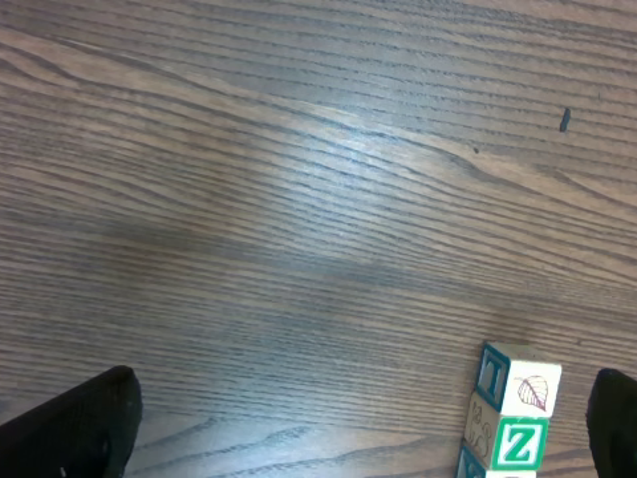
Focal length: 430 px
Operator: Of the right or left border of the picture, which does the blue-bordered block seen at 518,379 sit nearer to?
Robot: Right.
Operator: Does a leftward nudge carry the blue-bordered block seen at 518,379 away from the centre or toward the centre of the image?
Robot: Toward the centre.
